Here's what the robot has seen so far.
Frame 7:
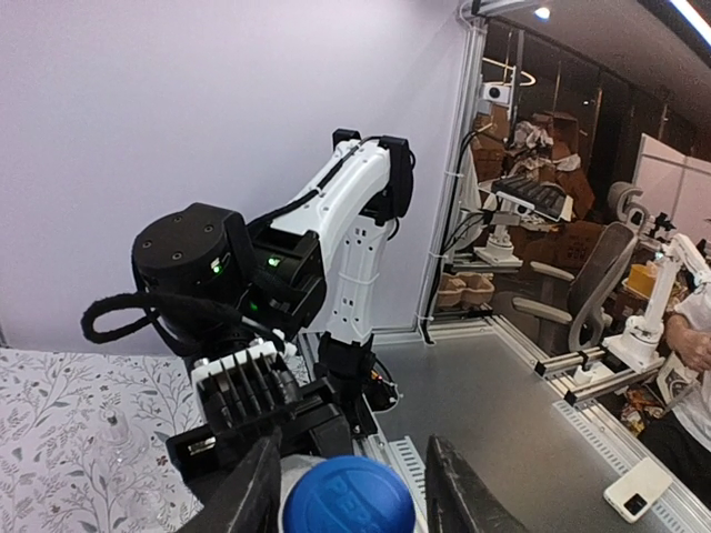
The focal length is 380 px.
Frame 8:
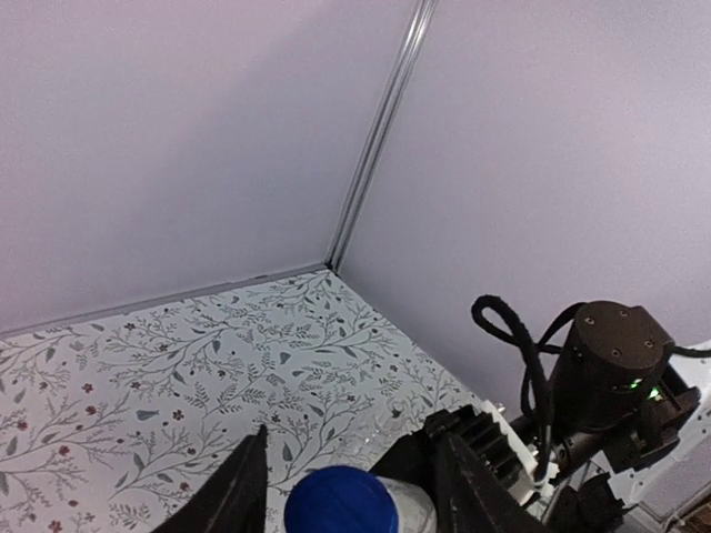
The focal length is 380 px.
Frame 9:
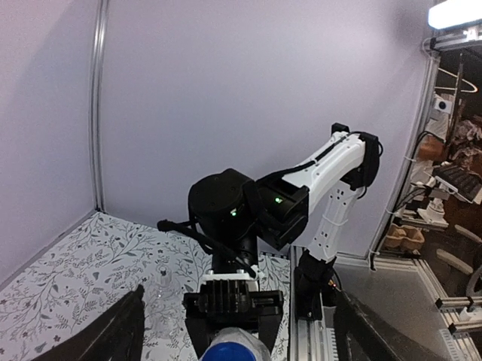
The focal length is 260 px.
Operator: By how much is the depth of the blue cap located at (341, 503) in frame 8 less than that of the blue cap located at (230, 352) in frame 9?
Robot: 28 mm
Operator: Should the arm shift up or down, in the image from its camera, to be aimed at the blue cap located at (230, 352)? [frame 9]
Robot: down
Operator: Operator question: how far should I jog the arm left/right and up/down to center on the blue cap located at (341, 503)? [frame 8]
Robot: left by 3 mm, down by 8 mm
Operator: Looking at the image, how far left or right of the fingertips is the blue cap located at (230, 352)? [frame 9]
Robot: left by 5 mm
